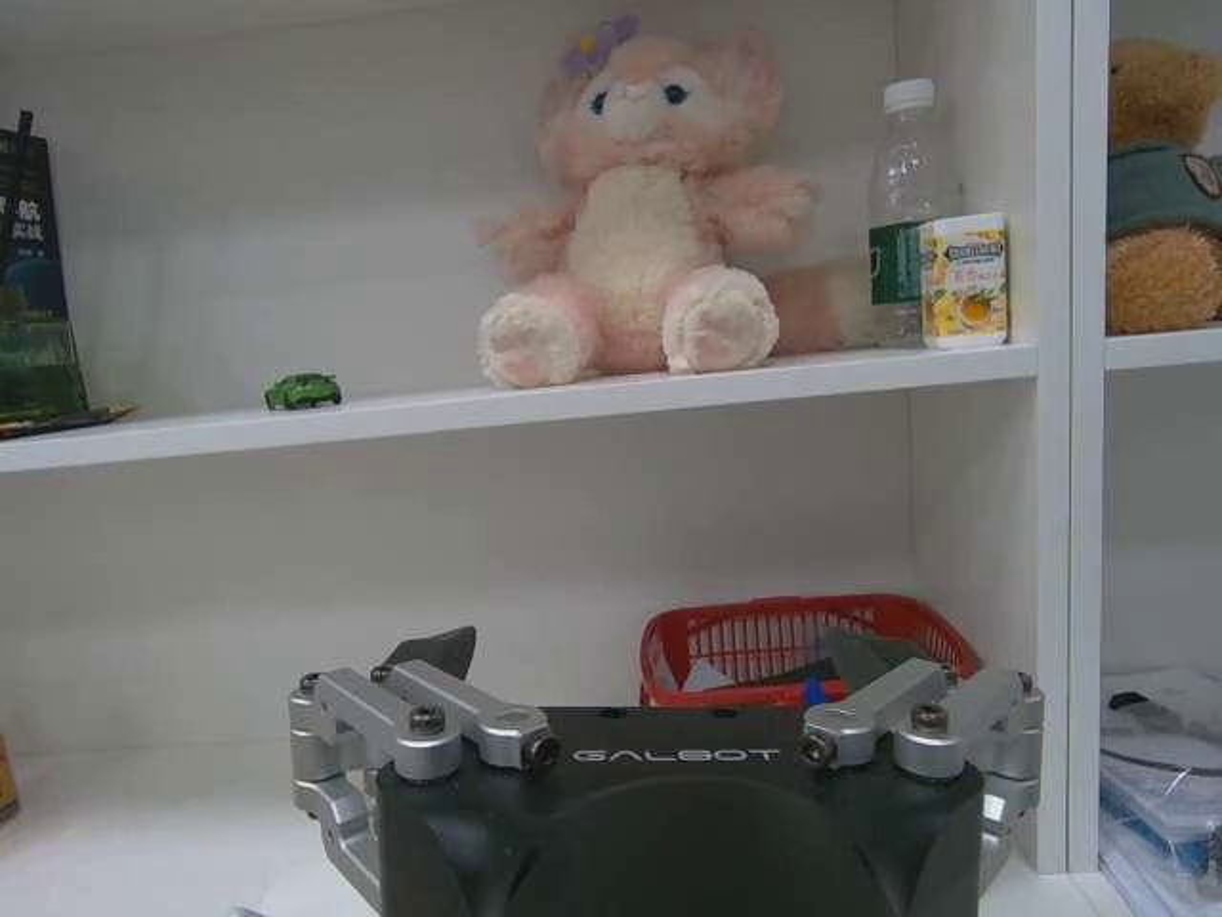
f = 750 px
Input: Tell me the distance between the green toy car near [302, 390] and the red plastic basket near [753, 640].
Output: 45 cm.
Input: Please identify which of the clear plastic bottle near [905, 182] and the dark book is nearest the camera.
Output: The clear plastic bottle.
